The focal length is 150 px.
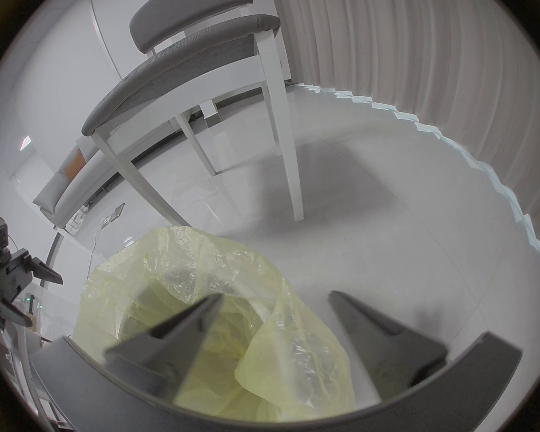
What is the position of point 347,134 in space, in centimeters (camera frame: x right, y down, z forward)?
(39.1, -41.4, 66.7)

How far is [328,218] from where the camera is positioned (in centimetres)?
42.0

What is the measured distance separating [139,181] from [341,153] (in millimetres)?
688

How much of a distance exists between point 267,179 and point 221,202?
0.656 ft

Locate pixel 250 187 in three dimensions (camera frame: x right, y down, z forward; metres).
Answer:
(-0.074, -0.110, 0.585)

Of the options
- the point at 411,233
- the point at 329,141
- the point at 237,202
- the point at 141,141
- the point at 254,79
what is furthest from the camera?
the point at 141,141

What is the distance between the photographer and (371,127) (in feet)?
2.219

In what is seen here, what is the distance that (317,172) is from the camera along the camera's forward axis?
54.5 centimetres

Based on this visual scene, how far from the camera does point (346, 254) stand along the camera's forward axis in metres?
0.348

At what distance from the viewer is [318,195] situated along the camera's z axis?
479 mm

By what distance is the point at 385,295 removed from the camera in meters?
0.265

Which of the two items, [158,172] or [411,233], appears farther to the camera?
[158,172]

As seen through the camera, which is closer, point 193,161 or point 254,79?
point 254,79

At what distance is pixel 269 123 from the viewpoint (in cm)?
94.8

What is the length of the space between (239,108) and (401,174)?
164.1cm

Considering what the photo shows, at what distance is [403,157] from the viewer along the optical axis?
19.18 inches

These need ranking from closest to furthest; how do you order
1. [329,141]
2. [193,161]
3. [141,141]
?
[329,141]
[193,161]
[141,141]

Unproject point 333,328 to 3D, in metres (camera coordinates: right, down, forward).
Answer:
(0.131, 0.234, 0.261)

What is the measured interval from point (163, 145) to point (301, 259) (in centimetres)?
189.6

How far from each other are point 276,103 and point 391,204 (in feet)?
1.403

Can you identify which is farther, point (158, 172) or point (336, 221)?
point (158, 172)

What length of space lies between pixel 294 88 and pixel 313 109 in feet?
3.523

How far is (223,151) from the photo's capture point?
85.2 cm
